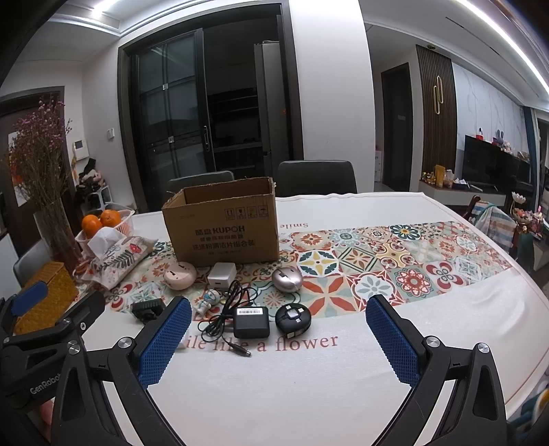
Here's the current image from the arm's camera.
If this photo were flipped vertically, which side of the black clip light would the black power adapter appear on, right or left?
Right
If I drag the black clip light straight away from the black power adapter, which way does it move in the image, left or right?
Left
